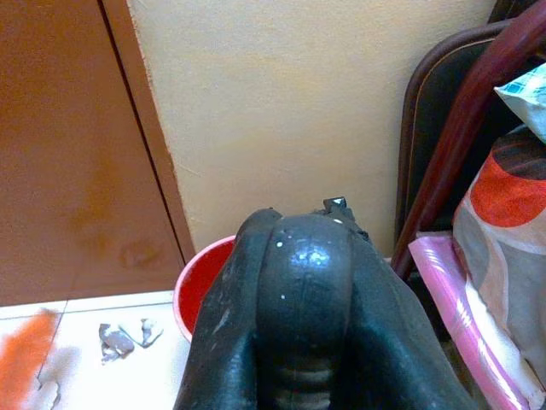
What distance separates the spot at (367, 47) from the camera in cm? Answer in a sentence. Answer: The image puts the spot at (367, 47) at a depth of 53.3cm.
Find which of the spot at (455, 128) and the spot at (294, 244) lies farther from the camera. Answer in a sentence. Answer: Between the spot at (455, 128) and the spot at (294, 244), the object deeper in the scene is the spot at (455, 128).
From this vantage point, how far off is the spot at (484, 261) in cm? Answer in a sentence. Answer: The distance between the lens and the spot at (484, 261) is 49.7cm.
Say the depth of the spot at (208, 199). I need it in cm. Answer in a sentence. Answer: Relative to the camera, the spot at (208, 199) sits at a depth of 73.1cm.
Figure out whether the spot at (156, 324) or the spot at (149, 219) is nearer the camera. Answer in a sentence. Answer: From the camera's viewpoint, the closer of the spot at (149, 219) and the spot at (156, 324) is the spot at (149, 219).
